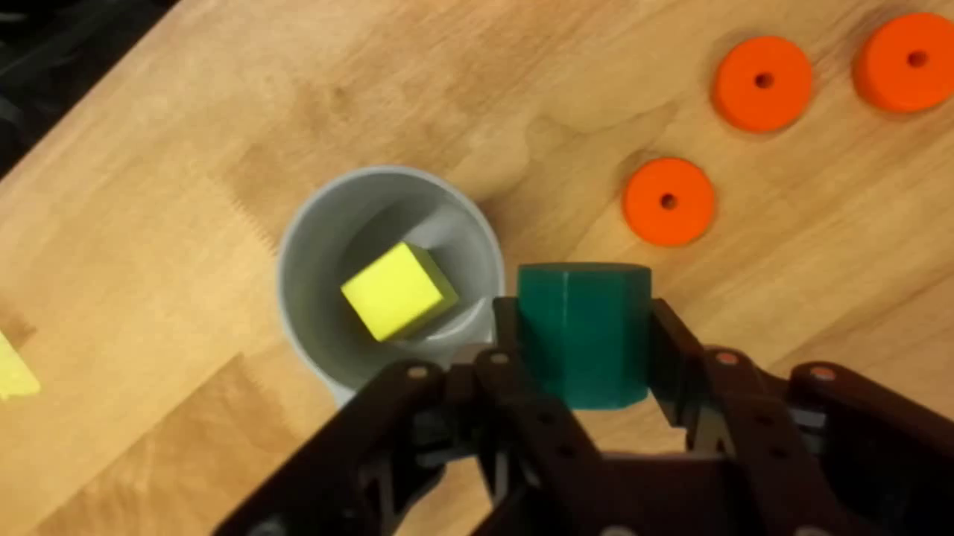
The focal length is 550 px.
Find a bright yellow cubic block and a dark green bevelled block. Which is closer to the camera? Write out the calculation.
Bright yellow cubic block: at (399, 292), depth ≈ 22.2 cm
Dark green bevelled block: at (584, 300), depth ≈ 14.7 cm
Compare the depths: 14.7 < 22.2
Closer to the camera: dark green bevelled block
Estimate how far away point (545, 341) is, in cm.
15.0
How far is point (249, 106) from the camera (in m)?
0.262
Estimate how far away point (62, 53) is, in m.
1.029
